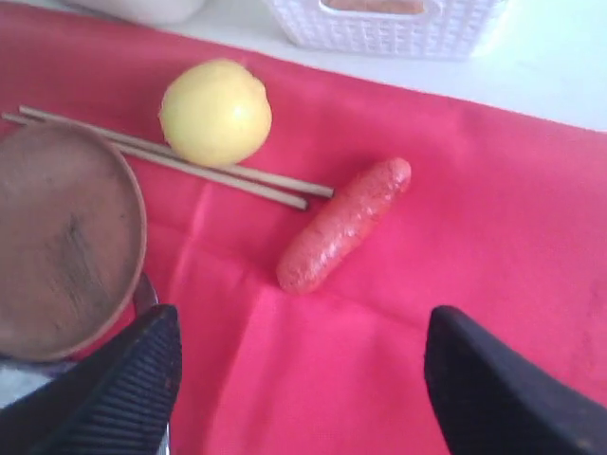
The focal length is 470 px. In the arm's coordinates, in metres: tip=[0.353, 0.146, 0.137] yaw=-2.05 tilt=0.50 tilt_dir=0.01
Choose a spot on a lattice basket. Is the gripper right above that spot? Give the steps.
Lattice basket: at (413, 28)
Where the gripper would land: (364, 290)
Gap right in the image ≈ 0.027 m
Gap up in the image ≈ 0.139 m
Image right, in the arm's axes = (cos(yaw), sin(yaw)) = (cos(-2.05), sin(-2.05)) = (-0.461, -0.887)
Image up, in the arm's axes = (-sin(yaw), cos(yaw)) = (0.887, -0.461)
Move = gap right × image right + gap up × image up = 0.027 × (-0.461, -0.887) + 0.139 × (0.887, -0.461) = (0.111, -0.088) m
Goal = tip + move = (0.353, 0.146) + (0.111, -0.088) = (0.464, 0.058) m
Distance to move = √(0.111² + (-0.088)²) = 0.142 m
Lined up (within 0.02 m)? 0.142 ≥ 0.02, so no
